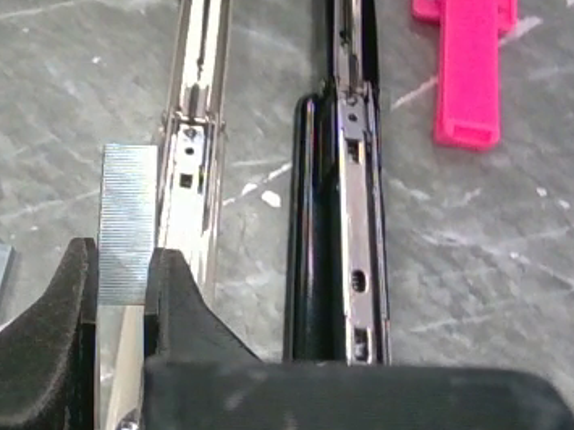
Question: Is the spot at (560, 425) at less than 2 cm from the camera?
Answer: nope

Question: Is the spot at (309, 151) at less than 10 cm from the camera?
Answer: nope

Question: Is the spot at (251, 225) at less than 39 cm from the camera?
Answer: yep

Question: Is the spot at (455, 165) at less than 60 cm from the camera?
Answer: yep

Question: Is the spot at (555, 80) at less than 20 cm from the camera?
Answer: nope

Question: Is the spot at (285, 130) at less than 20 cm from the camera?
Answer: nope

